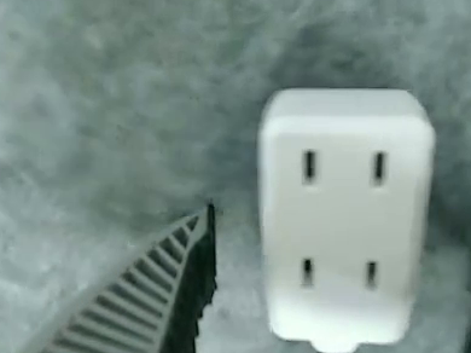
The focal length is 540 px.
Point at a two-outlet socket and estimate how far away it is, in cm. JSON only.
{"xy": [346, 156], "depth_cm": 9.9}
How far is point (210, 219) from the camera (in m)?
0.12
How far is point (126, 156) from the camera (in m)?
0.13
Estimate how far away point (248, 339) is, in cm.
13.9
